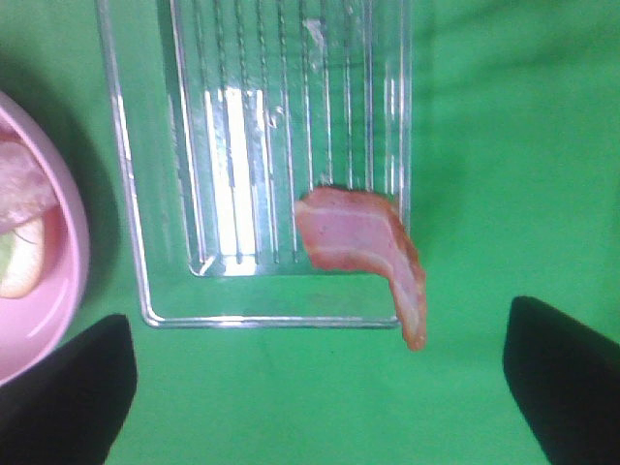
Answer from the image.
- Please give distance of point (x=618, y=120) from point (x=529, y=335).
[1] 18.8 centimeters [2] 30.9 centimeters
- 1
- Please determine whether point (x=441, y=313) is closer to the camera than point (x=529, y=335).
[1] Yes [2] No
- 2
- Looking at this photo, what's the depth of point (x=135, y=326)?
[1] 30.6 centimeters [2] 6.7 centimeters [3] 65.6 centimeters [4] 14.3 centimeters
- 1
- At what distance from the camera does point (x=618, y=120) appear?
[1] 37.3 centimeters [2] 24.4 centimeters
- 2
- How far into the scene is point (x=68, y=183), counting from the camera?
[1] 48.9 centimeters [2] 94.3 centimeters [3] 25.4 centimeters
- 3
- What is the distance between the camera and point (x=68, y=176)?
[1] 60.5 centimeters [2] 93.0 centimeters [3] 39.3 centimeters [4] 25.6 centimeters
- 4
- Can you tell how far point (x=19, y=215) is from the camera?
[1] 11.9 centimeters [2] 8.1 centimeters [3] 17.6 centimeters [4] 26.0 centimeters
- 4
